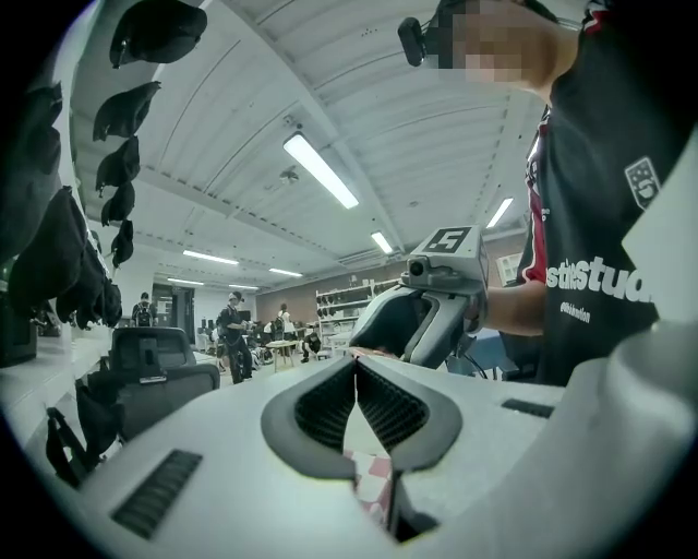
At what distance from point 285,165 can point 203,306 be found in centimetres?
464.4

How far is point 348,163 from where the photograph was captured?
157.2 cm

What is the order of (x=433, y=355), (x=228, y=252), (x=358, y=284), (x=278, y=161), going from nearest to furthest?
(x=433, y=355) → (x=278, y=161) → (x=228, y=252) → (x=358, y=284)

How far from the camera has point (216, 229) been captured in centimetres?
250.8

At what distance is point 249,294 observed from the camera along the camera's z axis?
15.467ft

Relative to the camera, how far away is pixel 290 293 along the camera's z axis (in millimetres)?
5078

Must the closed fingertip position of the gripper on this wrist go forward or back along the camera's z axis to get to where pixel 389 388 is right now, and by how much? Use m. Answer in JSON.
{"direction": "back", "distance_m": 0.040}

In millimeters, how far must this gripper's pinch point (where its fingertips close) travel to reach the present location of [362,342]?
44

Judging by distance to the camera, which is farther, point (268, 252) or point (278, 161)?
point (268, 252)

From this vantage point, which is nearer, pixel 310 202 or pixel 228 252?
pixel 310 202

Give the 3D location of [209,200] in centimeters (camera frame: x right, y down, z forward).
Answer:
(-198.2, -106.1, 175.9)

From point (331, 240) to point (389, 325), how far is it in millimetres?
3815

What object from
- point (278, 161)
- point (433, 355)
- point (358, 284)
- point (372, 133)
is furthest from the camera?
point (358, 284)

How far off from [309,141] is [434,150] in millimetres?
1491

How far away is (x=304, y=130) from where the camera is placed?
1271 millimetres

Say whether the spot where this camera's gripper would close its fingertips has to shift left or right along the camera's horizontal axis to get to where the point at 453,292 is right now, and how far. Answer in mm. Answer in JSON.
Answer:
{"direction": "right", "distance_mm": 96}

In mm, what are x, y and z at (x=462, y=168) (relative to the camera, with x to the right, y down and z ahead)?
(1587, -1539, 1844)

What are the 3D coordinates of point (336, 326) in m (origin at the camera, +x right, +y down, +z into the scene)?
(-0.468, 1.547, 4.867)

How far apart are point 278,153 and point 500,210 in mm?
4023

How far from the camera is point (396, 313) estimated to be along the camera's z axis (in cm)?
18.7

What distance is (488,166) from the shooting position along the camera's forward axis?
1.74 metres

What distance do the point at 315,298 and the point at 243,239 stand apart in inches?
105.23

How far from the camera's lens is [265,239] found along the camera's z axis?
10.530 feet

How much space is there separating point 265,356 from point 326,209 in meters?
3.51

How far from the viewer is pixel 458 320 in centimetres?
12.8

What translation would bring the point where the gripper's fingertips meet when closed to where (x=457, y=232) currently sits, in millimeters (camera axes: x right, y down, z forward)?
(125, -109, 74)

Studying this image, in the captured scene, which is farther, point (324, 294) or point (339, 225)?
point (324, 294)
